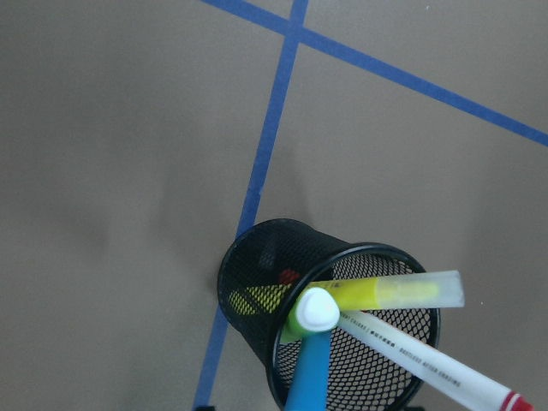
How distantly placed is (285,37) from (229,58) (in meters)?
0.040

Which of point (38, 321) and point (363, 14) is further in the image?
point (363, 14)

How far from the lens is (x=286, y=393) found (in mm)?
168

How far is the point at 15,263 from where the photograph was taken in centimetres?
20.5

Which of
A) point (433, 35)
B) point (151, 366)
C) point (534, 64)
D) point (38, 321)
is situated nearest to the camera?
point (38, 321)

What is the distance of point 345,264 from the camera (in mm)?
255

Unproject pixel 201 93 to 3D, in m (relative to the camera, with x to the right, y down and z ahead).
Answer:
(-0.042, -0.065, 0.231)

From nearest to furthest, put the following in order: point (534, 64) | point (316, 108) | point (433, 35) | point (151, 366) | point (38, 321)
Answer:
point (38, 321) → point (151, 366) → point (316, 108) → point (433, 35) → point (534, 64)

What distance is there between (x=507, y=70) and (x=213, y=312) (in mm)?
297

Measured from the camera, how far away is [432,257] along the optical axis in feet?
1.025

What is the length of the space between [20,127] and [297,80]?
15.8cm

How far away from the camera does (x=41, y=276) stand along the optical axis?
0.690 ft

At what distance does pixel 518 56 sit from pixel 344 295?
268 millimetres

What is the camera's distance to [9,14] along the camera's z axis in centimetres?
19.2

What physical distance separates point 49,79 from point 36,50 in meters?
0.015

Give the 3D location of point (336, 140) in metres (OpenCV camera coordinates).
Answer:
(0.042, -0.043, 0.268)

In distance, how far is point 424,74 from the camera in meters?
0.289

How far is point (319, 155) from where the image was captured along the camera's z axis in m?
0.265

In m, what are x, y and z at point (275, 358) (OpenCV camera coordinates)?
(0.000, 0.063, 0.161)

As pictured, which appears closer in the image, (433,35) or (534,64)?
(433,35)

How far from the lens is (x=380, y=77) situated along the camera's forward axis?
0.276 m

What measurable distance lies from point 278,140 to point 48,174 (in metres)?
0.132
